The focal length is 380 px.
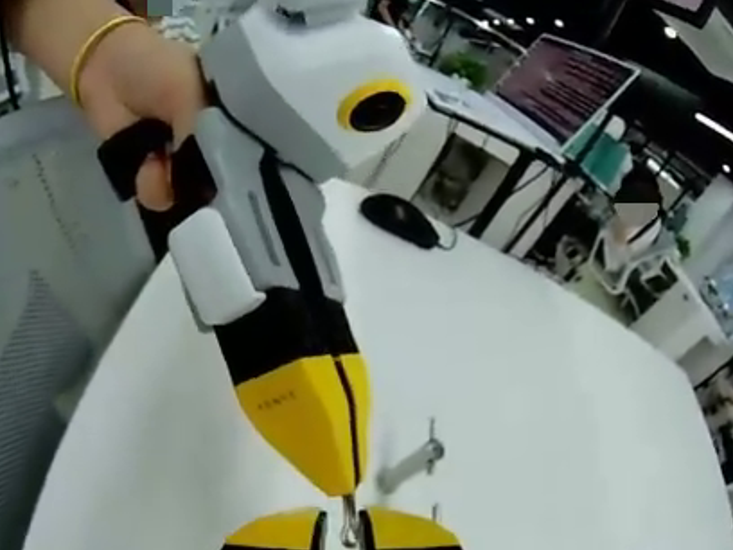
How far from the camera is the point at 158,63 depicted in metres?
0.11

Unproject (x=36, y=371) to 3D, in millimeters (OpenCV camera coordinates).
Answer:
(-228, 56, 185)

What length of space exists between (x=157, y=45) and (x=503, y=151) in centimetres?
202.1

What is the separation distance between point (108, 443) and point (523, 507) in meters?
0.33

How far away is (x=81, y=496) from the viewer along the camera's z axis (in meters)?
0.14

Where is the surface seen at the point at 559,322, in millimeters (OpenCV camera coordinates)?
(301, 62, 536)

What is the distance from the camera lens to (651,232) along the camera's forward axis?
1.77 metres

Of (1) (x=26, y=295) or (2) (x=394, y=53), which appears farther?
(1) (x=26, y=295)

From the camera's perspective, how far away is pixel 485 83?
105.46 inches

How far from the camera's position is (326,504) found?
0.21 metres

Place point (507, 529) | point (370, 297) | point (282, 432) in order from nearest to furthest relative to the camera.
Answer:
point (282, 432) → point (507, 529) → point (370, 297)

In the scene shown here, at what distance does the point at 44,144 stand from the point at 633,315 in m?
4.12

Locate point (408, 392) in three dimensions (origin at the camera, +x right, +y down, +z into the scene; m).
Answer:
(0.036, 0.097, 0.307)

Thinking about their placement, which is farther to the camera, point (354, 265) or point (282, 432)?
point (354, 265)

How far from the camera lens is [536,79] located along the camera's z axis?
0.68m

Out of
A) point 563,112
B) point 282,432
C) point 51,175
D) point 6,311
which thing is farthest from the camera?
point 563,112

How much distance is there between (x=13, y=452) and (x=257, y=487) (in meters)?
0.18

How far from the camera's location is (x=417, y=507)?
230 mm

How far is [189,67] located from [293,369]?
11.4cm

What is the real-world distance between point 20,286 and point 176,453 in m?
0.16

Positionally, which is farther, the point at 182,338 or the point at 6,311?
the point at 182,338

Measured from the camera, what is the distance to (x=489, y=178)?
215.5cm

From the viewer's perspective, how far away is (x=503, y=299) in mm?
498
